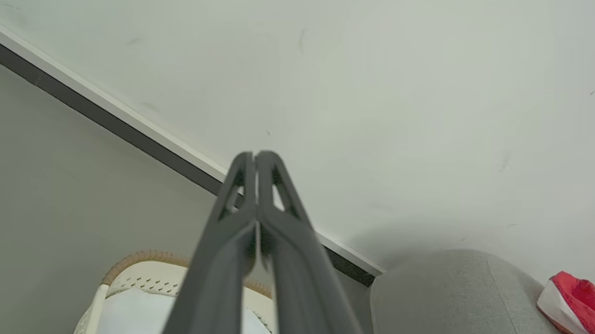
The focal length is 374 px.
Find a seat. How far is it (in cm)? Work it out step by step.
Location: (447, 315)
Edges: (372, 320), (548, 320)
Apparent size = 548 - 372 = 176 px
Real size ~ 27.2 cm
Distance from the camera = focal length * real size / apparent size = 374 * 27.2 / 176 = 57.8 cm
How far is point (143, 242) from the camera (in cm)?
63.2
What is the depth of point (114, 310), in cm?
46.3
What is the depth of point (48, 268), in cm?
51.4
